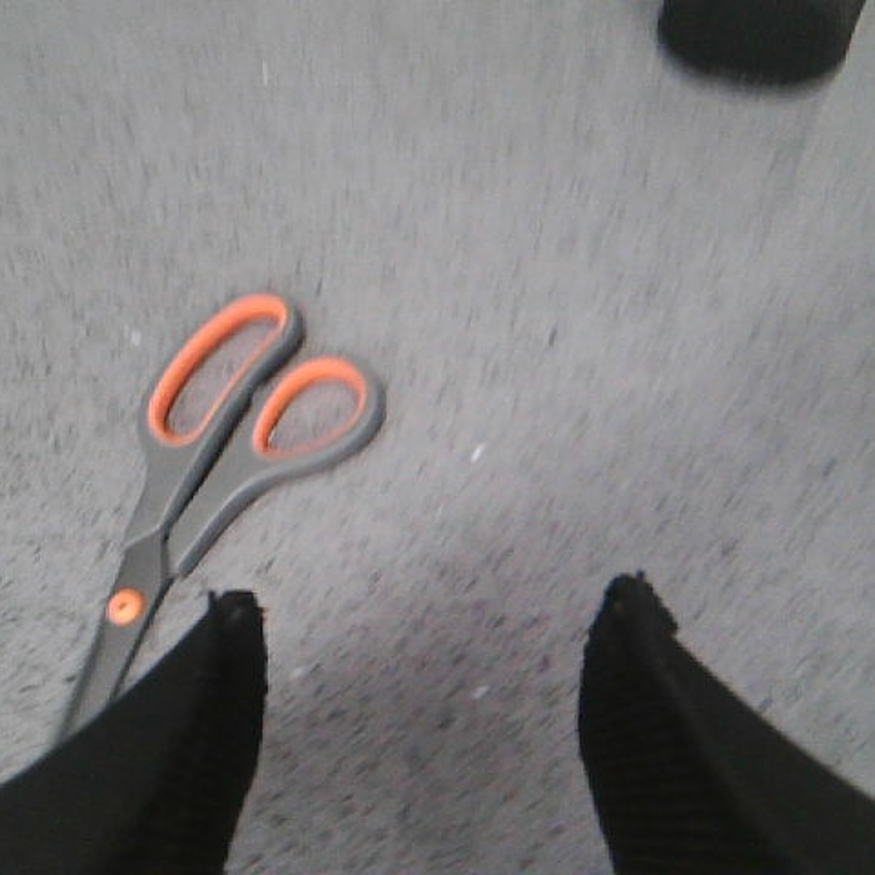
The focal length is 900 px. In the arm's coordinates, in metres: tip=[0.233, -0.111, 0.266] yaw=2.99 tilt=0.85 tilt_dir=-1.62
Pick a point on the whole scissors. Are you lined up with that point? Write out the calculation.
Whole scissors: at (210, 469)
Going straight down, the gripper lands at: (463, 776)
Offset right in the image ≈ -0.085 m
Offset up in the image ≈ 0.094 m
Image right, in the arm's axes = (cos(yaw), sin(yaw)) = (cos(2.99), sin(2.99)) = (-0.989, 0.151)
Image up, in the arm's axes = (-sin(yaw), cos(yaw)) = (-0.151, -0.989)
Move = offset right · image right + offset up · image up = -0.085 · (-0.989, 0.151) + 0.094 · (-0.151, -0.989) = (0.070, -0.106) m
New position = tip + move = (0.233, -0.111) + (0.070, -0.106) = (0.303, -0.217) m
Length of the move = √(0.070² + (-0.106)²) = 0.127 m
Lined up (within 0.02 m)? 0.127 ≥ 0.02, so no
